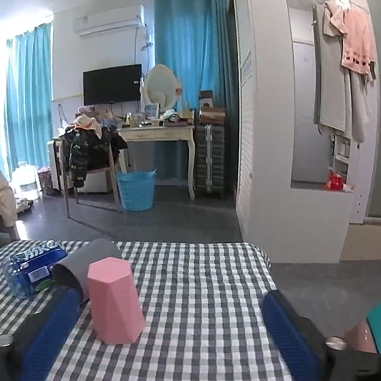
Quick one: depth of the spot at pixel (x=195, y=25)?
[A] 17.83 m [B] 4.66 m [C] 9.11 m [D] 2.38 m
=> D
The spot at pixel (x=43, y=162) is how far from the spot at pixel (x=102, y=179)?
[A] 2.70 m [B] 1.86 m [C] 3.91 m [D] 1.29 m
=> D
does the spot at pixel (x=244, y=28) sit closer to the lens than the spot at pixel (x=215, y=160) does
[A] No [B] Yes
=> B
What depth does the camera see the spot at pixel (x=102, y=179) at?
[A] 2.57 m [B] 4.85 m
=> A
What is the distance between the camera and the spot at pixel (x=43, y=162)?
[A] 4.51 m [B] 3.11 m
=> B
